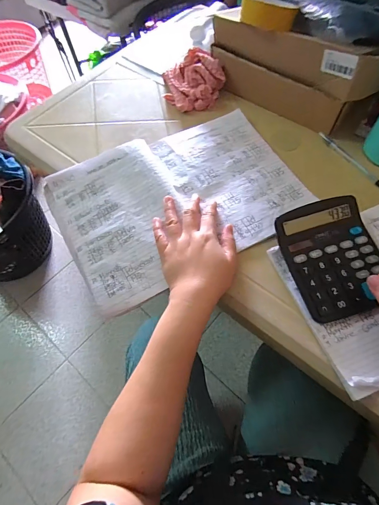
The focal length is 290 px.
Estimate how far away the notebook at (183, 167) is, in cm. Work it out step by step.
Edges: (69, 253), (273, 151)
True size ≈ 35.3 cm
Size in pixels = √((273 - 69)² + (253 - 151)²) = 228 px
Depth = focal length · true size / size in pixels = 290 · 35.3 / 228 = 44.9 cm
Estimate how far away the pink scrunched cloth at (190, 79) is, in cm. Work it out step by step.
Edges: (171, 104), (218, 60)
True size ≈ 12.5 cm
Size in pixels = √((218 - 171)² + (104 - 60)²) = 64 px
Depth = focal length · true size / size in pixels = 290 · 12.5 / 64 = 56.6 cm
